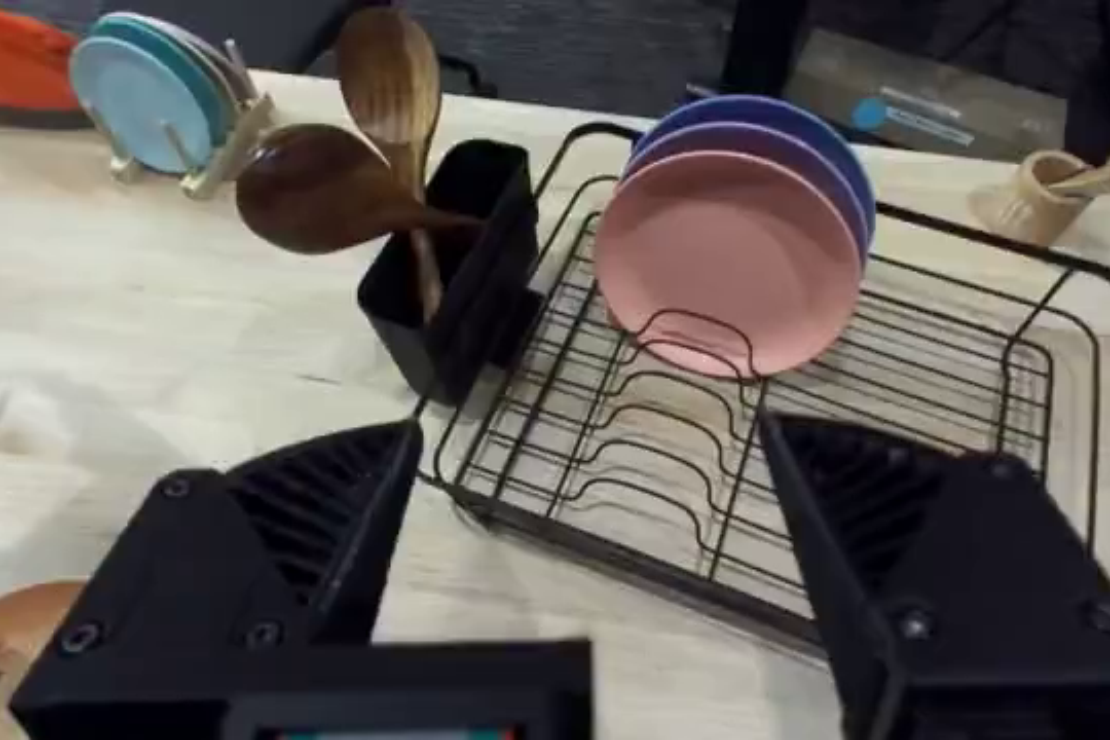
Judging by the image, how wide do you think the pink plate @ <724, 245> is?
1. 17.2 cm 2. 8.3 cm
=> 1
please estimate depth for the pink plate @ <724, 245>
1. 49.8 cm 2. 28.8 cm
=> 1
